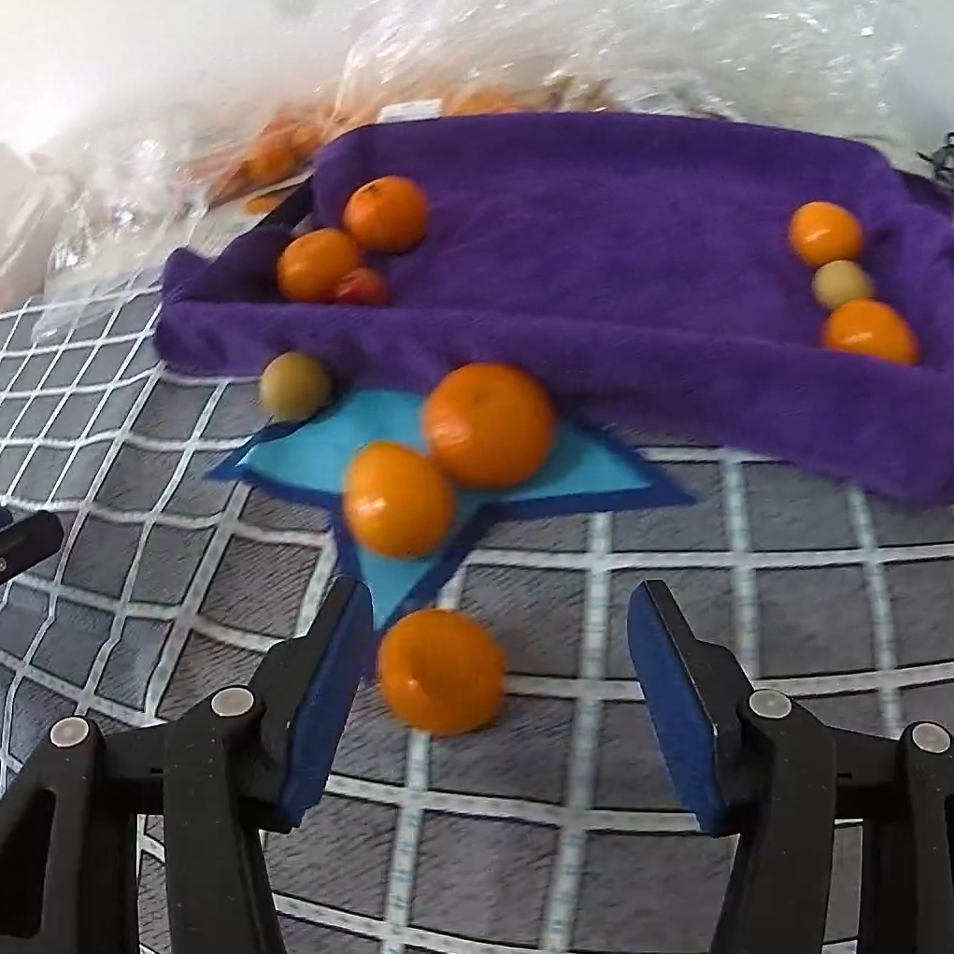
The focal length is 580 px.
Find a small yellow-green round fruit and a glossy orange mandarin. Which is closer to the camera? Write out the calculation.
Small yellow-green round fruit: pixel (297, 384), depth: about 20.7 cm
Glossy orange mandarin: pixel (442, 666), depth: about 12.7 cm
Depths: 12.7 < 20.7
Answer: glossy orange mandarin
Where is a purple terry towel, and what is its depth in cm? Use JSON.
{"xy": [608, 253], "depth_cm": 25.2}
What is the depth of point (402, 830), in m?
0.119
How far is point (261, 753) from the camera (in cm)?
6.7
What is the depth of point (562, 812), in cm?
11.8
